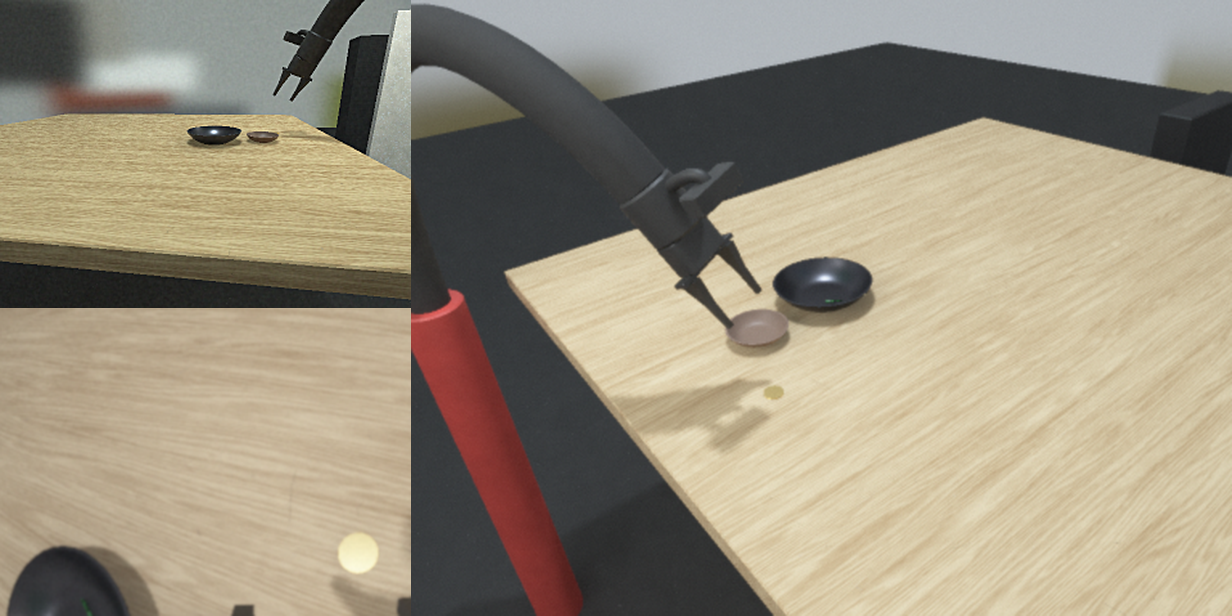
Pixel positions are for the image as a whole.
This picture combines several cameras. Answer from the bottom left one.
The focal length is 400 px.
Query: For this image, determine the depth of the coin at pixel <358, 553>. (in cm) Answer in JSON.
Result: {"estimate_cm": 22.5}
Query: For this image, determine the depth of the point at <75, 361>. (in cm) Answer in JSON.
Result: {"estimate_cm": 40.9}
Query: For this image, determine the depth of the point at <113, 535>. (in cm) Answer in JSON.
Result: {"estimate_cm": 31.4}
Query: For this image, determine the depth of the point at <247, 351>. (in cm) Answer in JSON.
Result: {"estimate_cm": 31.2}
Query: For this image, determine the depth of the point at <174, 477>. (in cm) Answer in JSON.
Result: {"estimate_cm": 30.4}
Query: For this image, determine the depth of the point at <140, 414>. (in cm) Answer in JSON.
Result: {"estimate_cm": 34.0}
